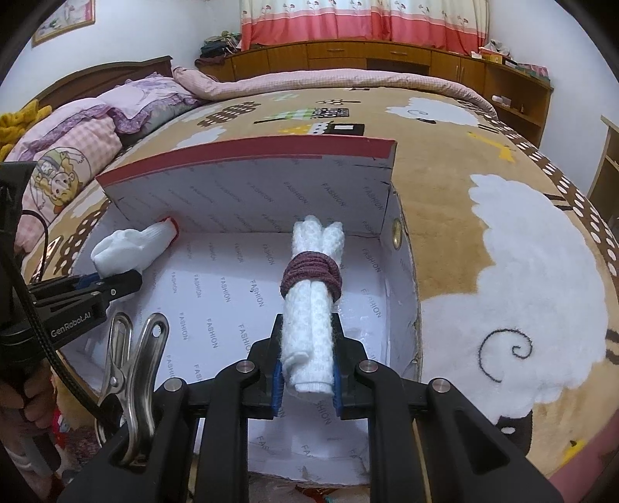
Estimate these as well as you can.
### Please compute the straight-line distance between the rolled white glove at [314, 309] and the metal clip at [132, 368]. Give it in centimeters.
7.9 cm

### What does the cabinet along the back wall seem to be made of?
Wood

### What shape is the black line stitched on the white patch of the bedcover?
A spiral

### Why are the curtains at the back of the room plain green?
The curtains aren't plain green; they are pink and white with a pattern.

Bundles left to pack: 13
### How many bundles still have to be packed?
13 bundles

